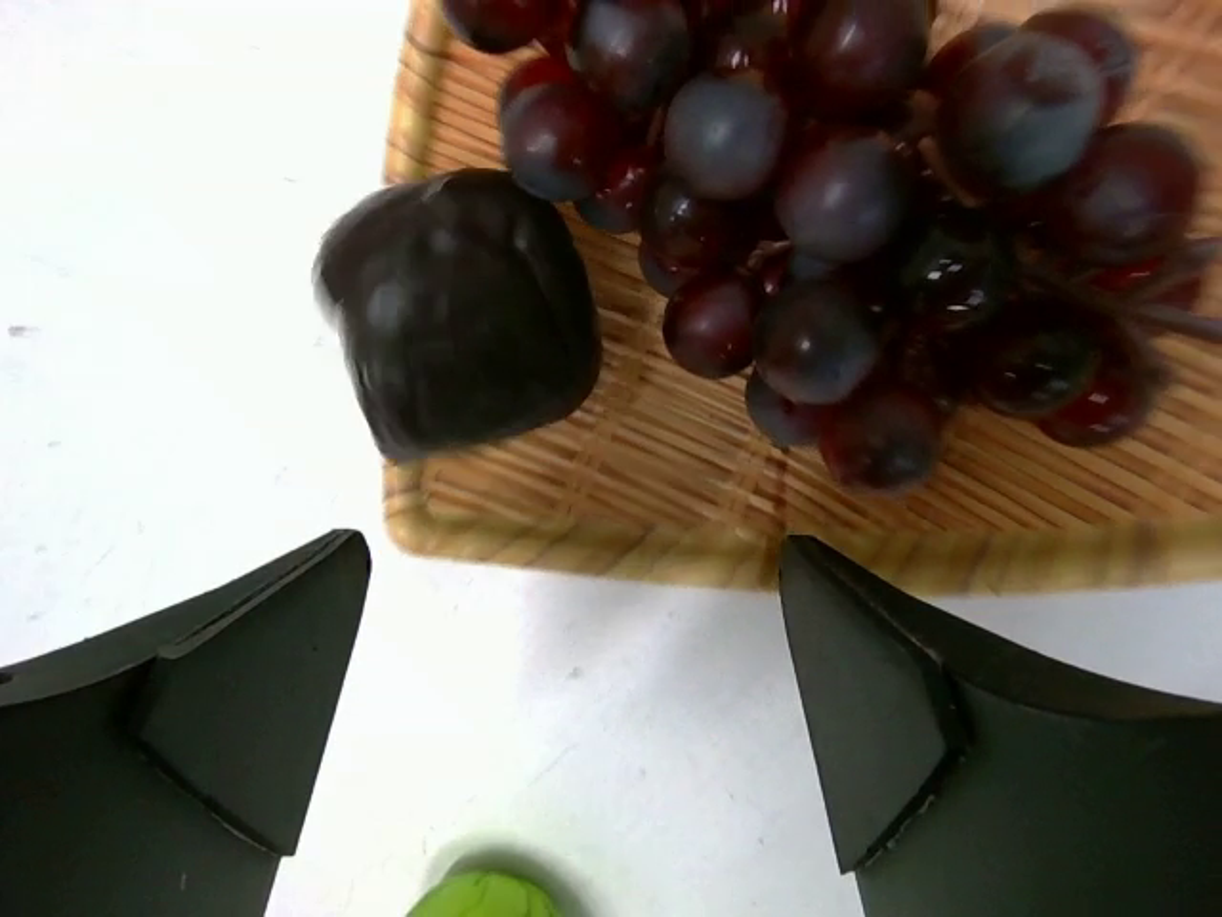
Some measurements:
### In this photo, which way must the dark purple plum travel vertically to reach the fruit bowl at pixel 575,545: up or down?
Down

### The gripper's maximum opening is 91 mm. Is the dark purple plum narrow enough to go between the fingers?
Yes

